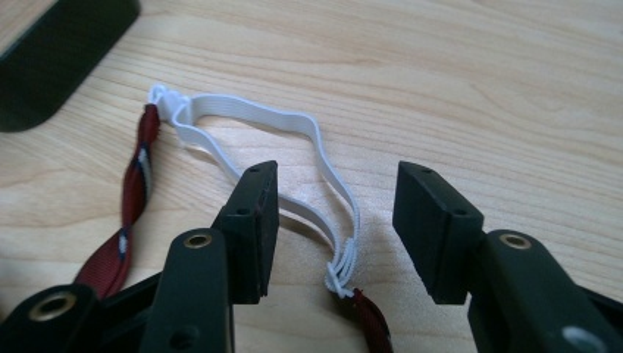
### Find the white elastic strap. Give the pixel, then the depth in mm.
<332, 174>, 122 millimeters

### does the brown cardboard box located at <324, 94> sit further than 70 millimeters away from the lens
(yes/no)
I don't see a brown cardboard box.

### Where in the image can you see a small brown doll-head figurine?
I'd need a view that shows the small brown doll-head figurine, and this one doesn't.

